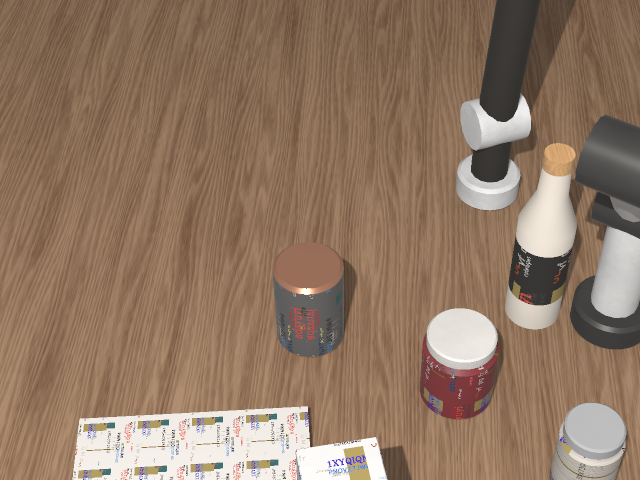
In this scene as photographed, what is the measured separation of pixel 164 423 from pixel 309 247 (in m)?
0.23

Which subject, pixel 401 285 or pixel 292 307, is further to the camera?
pixel 401 285

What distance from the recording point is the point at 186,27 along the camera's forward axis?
164.3cm

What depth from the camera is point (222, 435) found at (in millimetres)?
1117

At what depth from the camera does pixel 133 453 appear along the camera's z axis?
1103mm

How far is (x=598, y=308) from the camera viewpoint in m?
1.20

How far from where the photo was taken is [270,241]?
1333 mm

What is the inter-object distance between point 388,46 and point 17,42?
53.8cm

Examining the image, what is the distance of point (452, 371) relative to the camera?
109.2 cm

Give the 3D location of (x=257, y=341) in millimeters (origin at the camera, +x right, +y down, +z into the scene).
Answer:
(-69, 111, 1226)

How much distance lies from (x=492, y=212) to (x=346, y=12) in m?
0.46

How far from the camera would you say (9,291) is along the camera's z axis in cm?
128.4

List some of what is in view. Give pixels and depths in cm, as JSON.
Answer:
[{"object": "jar", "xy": [459, 363], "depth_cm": 108.2}, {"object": "can", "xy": [309, 298], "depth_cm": 113.6}]

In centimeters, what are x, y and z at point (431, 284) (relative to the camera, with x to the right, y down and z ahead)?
(12.8, 5.1, 128.0)

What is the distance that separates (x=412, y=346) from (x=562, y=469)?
0.764ft

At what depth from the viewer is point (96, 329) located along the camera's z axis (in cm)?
124.2

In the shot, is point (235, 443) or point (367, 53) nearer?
point (235, 443)
